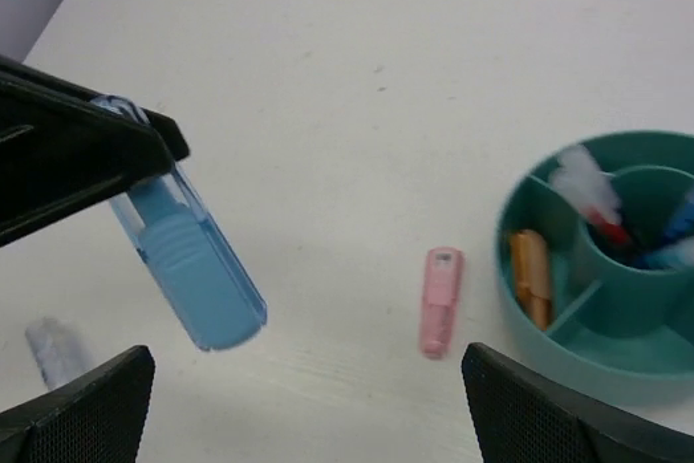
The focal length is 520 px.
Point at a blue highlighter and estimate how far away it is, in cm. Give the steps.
Pixel: (194, 267)
Endpoints: (158, 283), (226, 240)
Apparent size = √((226 − 158)² + (283 − 240)²) = 80 px
Real size ≈ 2.5 cm
Distance = focal length × real size / apparent size = 520 × 2.5 / 80 = 16.2 cm
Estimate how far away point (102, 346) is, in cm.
48.3
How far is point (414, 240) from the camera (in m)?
0.426
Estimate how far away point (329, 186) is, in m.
0.477
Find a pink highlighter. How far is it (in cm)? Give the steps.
Pixel: (445, 260)
Endpoints: (434, 359), (446, 247)
Apparent size = √((446 − 434)² + (359 − 247)²) = 113 px
Real size ≈ 8.7 cm
Distance = focal length × real size / apparent size = 520 × 8.7 / 113 = 40.0 cm
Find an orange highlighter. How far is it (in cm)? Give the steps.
Pixel: (531, 264)
Endpoints: (516, 281), (550, 278)
Apparent size = √((550 − 516)² + (281 − 278)²) = 34 px
Real size ≈ 2.2 cm
Distance = focal length × real size / apparent size = 520 × 2.2 / 34 = 33.6 cm
